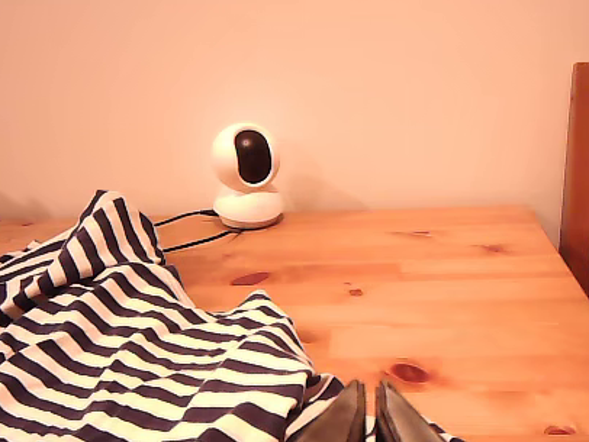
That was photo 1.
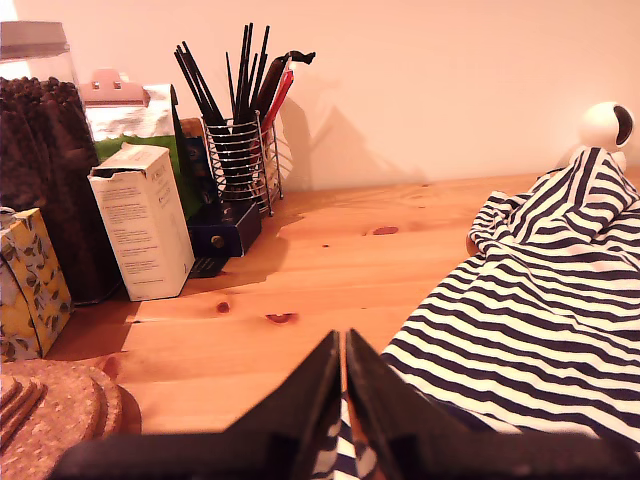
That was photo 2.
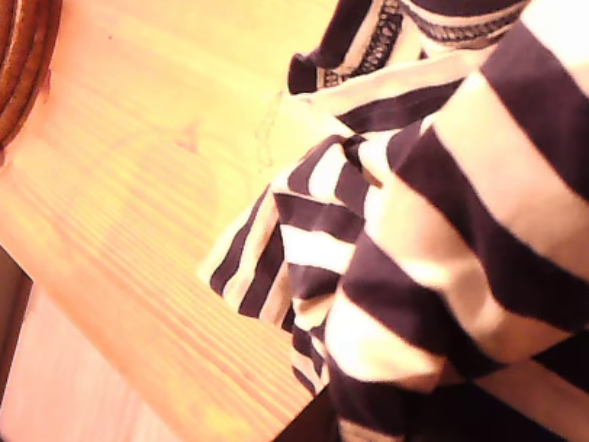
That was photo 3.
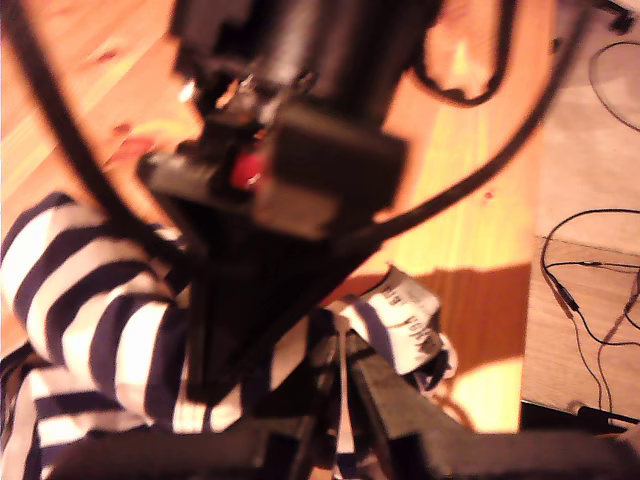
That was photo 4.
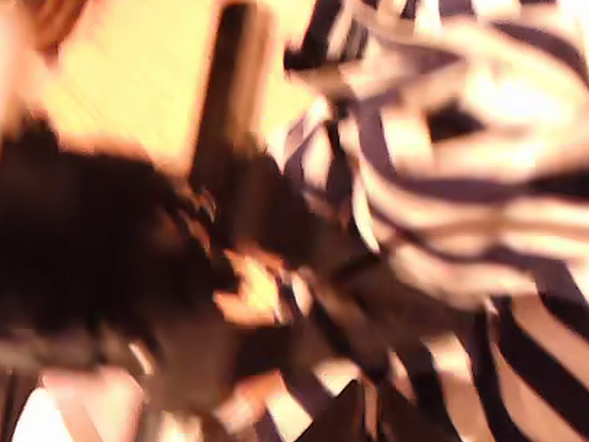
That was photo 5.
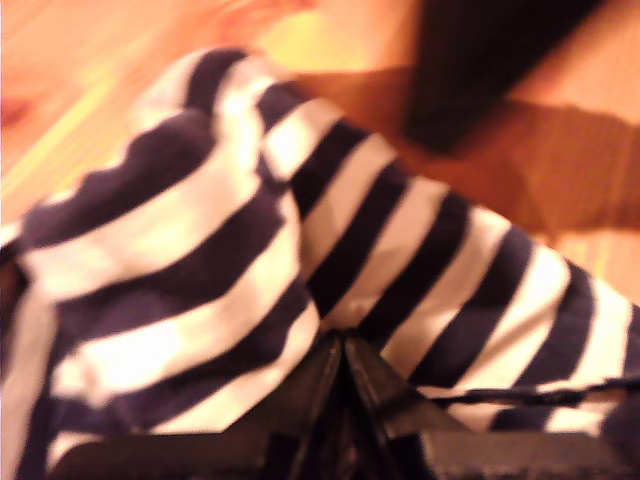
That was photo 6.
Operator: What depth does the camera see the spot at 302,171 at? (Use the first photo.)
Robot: 853 millimetres.
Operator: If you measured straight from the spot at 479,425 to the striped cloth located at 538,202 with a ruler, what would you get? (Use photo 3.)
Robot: 57 millimetres.
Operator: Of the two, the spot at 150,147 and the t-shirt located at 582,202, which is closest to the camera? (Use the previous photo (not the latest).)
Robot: The t-shirt located at 582,202.
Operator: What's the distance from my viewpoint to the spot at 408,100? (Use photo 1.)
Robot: 804 millimetres.
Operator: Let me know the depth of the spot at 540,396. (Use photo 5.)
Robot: 195 millimetres.
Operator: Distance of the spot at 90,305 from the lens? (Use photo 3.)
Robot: 403 millimetres.
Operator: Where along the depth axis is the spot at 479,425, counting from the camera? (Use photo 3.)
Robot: 128 millimetres.
